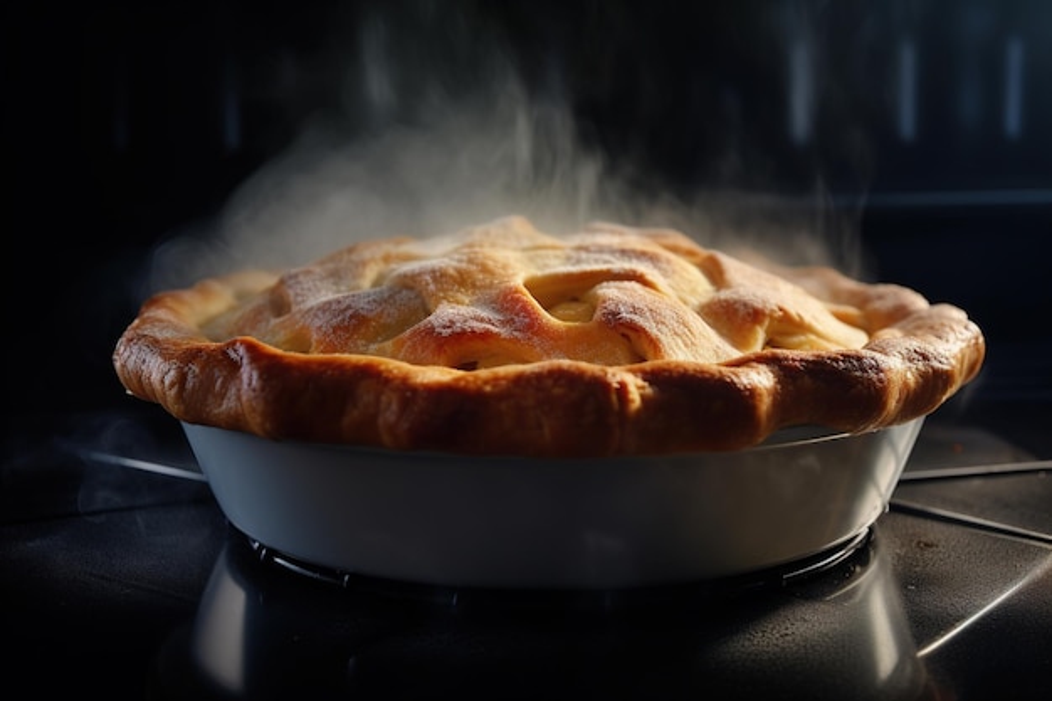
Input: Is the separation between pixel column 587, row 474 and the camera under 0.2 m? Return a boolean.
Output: false
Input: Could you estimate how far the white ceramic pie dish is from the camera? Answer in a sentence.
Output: The white ceramic pie dish lies at roughly 0.49 m from the camera.
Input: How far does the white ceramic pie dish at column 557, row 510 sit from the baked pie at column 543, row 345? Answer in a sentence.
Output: In the real scene, the baked pie at column 543, row 345 and the white ceramic pie dish at column 557, row 510 are separated by 0.06 m, point to point.
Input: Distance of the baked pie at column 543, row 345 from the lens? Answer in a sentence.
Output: Measured from the camera, the baked pie at column 543, row 345 is 0.54 m away.
